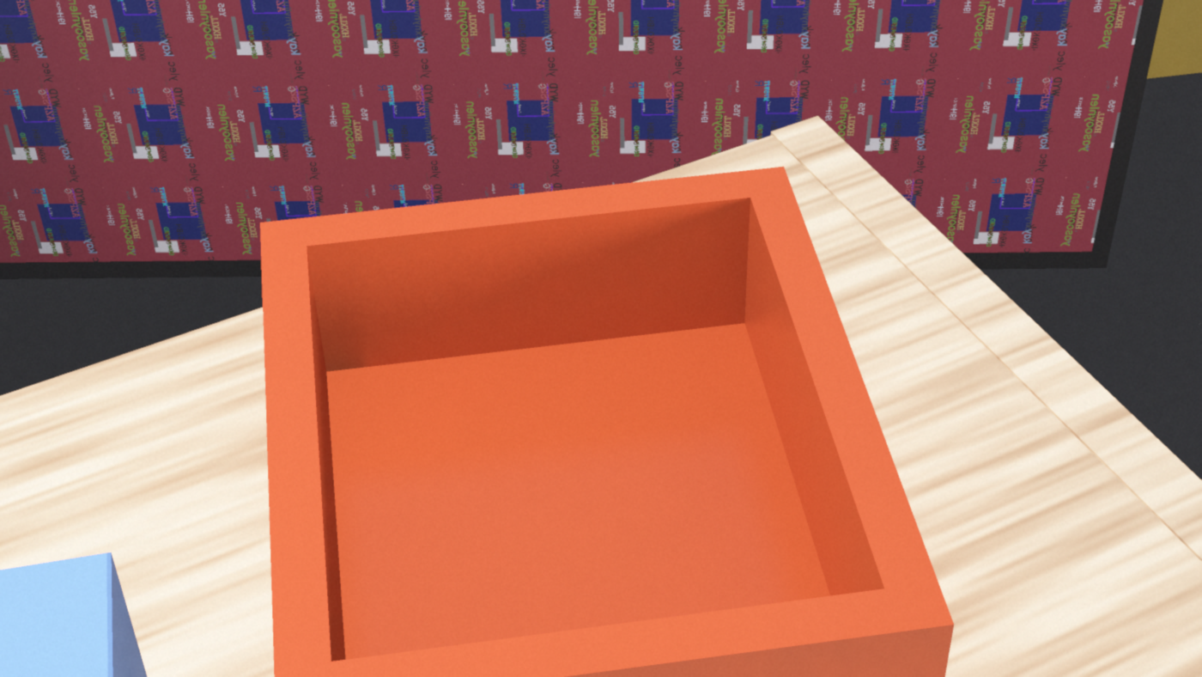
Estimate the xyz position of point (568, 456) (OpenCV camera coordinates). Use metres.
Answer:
(-0.005, 0.018, 0.290)

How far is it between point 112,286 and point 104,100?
0.918 feet

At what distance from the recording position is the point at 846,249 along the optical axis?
331 mm

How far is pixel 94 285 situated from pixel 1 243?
0.675ft

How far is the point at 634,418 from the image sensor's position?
0.296m

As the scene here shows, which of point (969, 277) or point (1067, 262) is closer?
point (969, 277)

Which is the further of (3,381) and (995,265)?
(3,381)

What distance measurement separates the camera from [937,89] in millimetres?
852

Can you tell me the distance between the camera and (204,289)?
3.660 ft

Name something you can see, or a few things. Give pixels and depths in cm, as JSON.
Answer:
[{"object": "tray", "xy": [580, 445], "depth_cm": 29.2}]

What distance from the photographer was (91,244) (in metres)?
0.915

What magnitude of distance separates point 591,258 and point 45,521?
3.66 inches

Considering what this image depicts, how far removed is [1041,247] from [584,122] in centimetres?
23.3

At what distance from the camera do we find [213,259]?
92.2cm

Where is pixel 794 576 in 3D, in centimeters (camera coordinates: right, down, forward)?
(2.8, 3.4, 27.2)

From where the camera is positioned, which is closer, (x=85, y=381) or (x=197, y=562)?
(x=197, y=562)

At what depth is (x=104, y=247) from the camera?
916 millimetres

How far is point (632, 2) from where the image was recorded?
822mm
